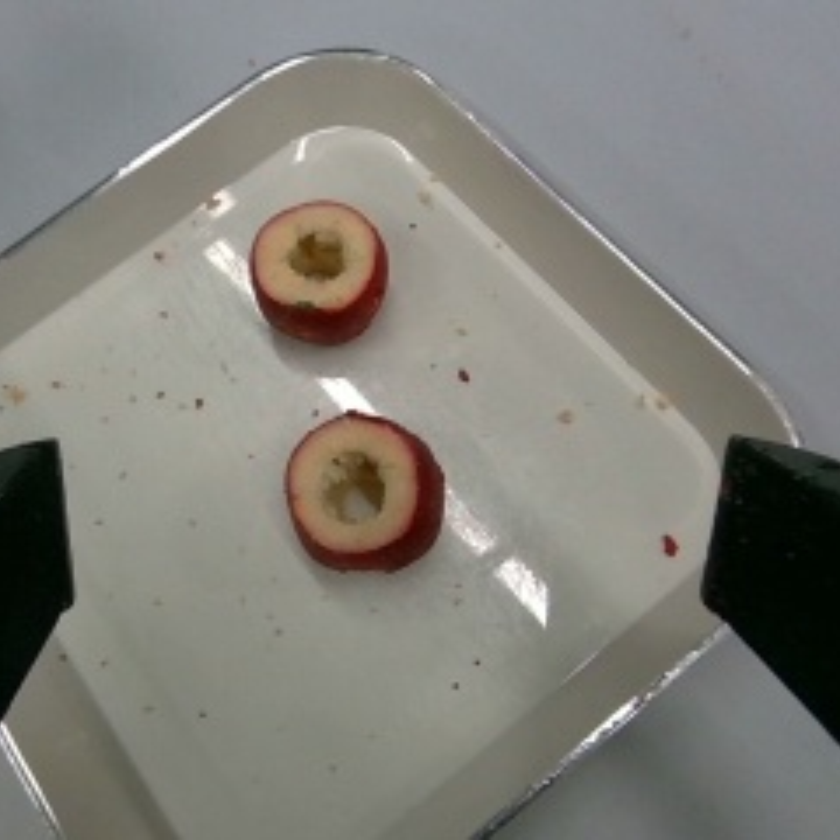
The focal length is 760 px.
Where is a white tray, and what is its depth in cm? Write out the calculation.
Location: (271, 694)
Edge pixels: (99, 190), (542, 781)
Size in pixels = √((542 - 99)² + (781 - 190)²) = 739 px
Real size ≈ 14.9 cm
Depth = focal length · real size / size in pixels = 760 · 14.9 / 739 = 15.3 cm
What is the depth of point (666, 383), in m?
0.153
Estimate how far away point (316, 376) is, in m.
0.167
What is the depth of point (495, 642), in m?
0.145
